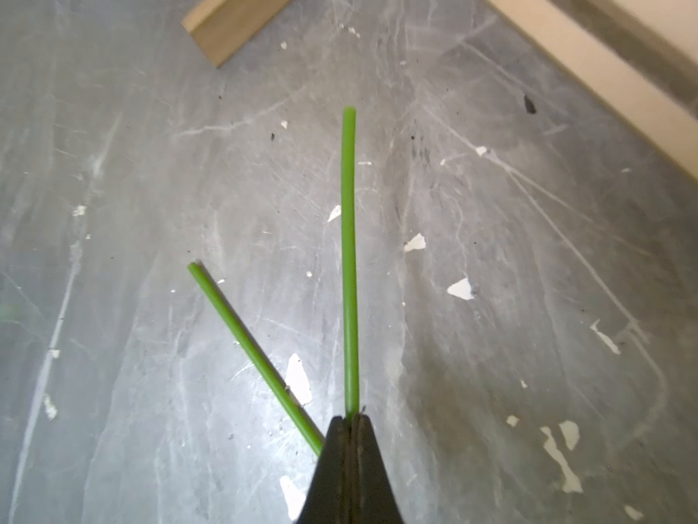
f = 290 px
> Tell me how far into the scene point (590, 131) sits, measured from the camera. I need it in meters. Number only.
0.139
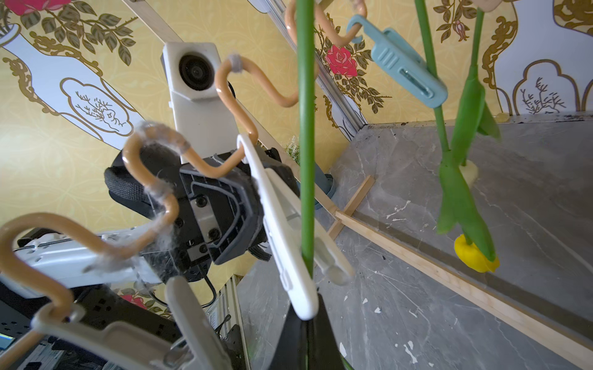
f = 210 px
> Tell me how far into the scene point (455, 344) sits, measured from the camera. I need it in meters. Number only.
0.271
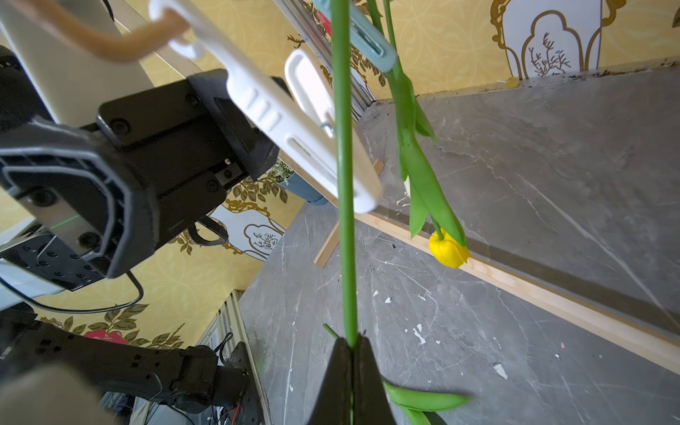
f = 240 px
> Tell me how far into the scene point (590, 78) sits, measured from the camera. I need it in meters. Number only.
0.358
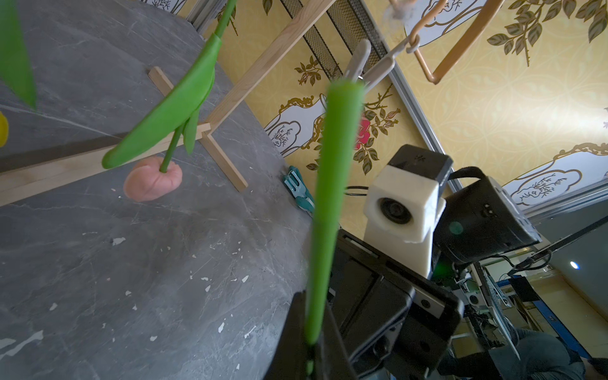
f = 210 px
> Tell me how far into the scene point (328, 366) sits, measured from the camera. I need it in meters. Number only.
0.059
